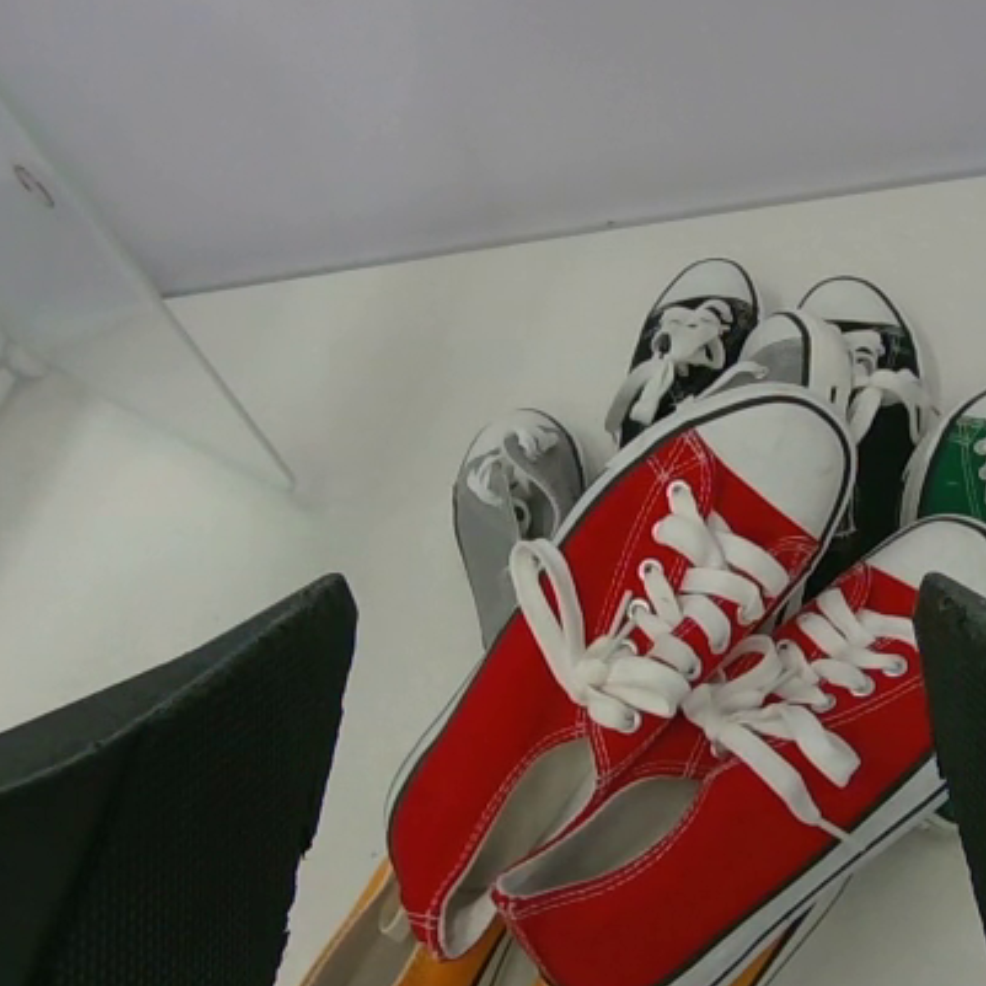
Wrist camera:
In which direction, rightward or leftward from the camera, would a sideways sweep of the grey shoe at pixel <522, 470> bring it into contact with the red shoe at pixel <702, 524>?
rightward
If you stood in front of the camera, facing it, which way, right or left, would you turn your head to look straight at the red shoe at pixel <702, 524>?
left
